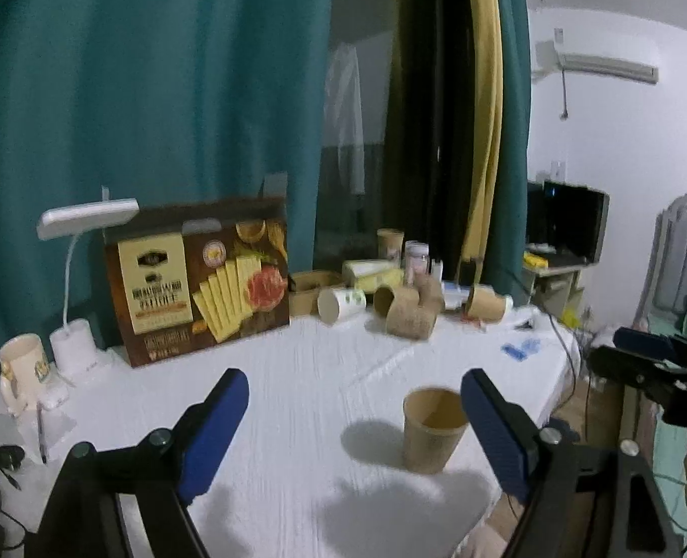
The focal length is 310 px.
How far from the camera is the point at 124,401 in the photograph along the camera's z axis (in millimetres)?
345

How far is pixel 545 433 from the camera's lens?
0.065 m

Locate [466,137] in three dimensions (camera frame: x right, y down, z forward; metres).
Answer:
(0.499, -0.584, 1.099)

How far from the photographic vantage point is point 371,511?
0.240m

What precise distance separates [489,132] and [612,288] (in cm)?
147.5

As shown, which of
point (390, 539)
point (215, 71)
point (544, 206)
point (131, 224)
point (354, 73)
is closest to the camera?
point (390, 539)

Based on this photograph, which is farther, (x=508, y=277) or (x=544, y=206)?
(x=544, y=206)

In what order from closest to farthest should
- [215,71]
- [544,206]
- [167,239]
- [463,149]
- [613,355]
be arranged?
1. [613,355]
2. [167,239]
3. [215,71]
4. [463,149]
5. [544,206]

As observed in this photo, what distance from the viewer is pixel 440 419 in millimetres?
312

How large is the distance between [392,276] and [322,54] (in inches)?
20.59

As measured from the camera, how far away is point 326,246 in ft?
5.025

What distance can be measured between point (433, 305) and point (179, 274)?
510 millimetres

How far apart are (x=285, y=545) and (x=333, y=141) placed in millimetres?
1652

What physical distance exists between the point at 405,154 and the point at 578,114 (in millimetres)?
1474

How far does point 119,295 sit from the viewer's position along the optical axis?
1.282ft

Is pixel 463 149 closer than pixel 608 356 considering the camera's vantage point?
No

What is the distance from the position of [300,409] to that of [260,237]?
0.979ft

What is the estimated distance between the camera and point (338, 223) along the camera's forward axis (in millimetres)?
1566

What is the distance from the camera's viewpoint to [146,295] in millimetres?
420

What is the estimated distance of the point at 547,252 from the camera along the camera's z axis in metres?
1.420

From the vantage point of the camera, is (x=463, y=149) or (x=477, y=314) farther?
(x=463, y=149)

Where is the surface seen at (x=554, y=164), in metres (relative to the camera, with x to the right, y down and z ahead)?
(1.416, -0.788, 1.636)

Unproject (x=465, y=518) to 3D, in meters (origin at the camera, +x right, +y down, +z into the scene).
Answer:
(0.120, 0.238, 0.221)
